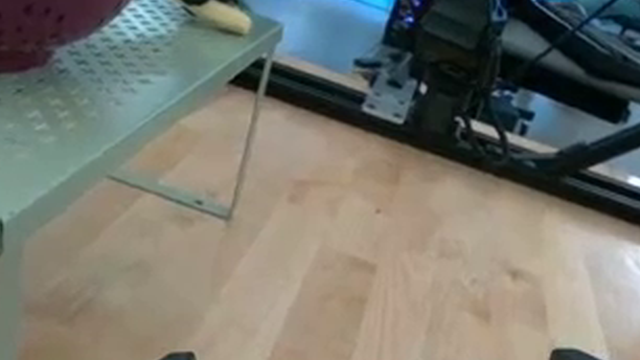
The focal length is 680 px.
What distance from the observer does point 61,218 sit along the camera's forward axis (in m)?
0.468

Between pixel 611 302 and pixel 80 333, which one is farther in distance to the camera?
pixel 611 302

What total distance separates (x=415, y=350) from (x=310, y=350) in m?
0.076

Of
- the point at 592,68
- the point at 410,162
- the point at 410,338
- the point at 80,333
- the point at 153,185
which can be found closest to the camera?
the point at 80,333

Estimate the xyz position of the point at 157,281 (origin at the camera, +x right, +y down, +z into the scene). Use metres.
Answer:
(-0.105, 0.066, 0.433)

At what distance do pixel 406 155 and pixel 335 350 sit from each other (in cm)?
36.9

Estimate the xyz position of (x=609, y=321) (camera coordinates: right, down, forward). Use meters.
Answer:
(0.240, 0.117, 0.555)

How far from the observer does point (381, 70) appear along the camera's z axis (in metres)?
0.931

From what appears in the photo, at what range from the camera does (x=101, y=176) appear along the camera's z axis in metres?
0.244

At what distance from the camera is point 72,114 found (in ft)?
0.855

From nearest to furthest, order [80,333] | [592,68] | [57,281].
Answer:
[80,333] < [57,281] < [592,68]

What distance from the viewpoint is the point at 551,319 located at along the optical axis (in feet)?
1.739

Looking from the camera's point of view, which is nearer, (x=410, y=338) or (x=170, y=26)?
(x=170, y=26)

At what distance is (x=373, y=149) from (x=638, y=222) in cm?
31.8

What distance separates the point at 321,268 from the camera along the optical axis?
19.74 inches

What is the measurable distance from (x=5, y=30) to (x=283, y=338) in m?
0.248

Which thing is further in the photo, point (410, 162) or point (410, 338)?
point (410, 162)

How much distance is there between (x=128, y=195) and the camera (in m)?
0.518

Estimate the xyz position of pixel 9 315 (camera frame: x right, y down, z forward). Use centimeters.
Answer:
(-9.8, 4.2, 20.8)

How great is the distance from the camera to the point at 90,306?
0.393m

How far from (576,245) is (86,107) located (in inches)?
21.11

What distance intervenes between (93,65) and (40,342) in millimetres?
154

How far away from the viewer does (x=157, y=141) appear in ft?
2.010
